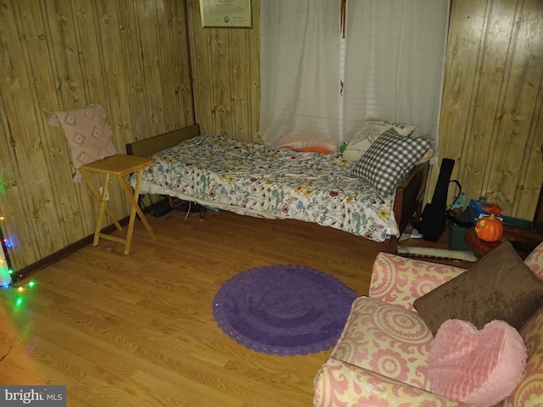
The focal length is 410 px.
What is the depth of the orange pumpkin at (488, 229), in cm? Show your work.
Endpoints: (474, 228), (502, 228)
Physical size: about 16.7 cm
Size in pixels = 502 - 474 = 28 px
Distance = focal length * physical size / size in pixels = 410 * 16.7 / 28 = 244.5 cm
